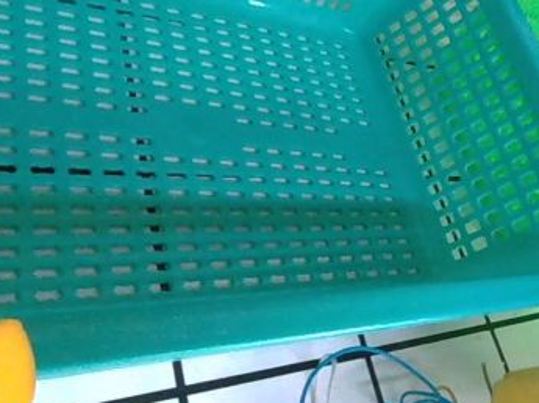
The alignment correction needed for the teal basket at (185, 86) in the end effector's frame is 79 millimetres to the left and 55 millimetres down.
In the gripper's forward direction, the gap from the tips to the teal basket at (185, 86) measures 239 millimetres.
